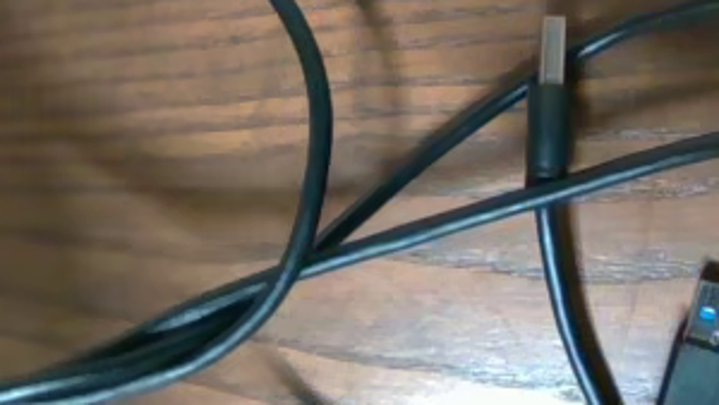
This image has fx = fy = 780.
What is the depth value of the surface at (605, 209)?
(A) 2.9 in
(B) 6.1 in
B
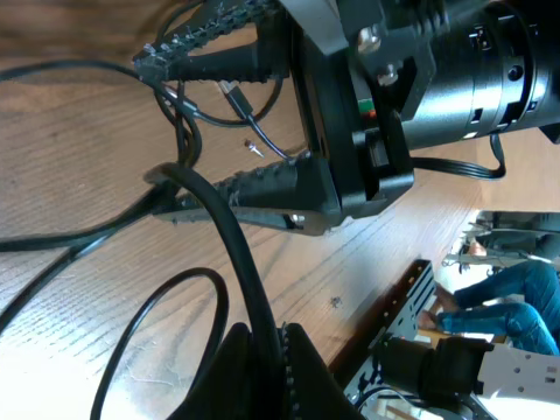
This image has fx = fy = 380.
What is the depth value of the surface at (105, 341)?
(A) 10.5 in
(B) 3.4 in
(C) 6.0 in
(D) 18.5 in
A
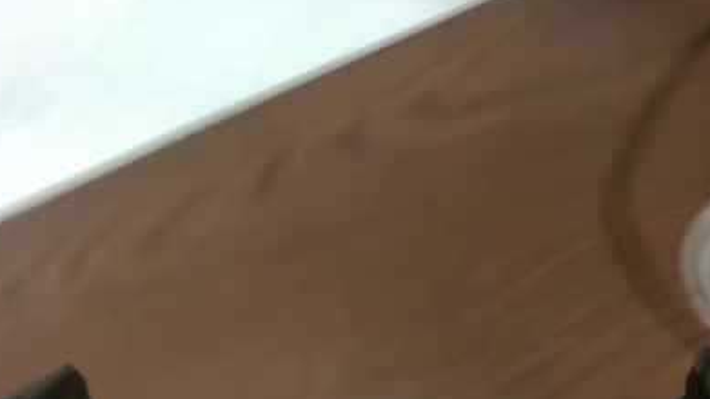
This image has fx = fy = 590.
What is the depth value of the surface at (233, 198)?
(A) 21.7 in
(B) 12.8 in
A
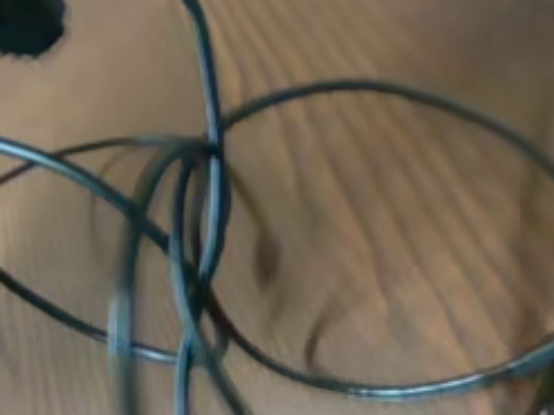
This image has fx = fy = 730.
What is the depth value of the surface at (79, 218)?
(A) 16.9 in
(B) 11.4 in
A
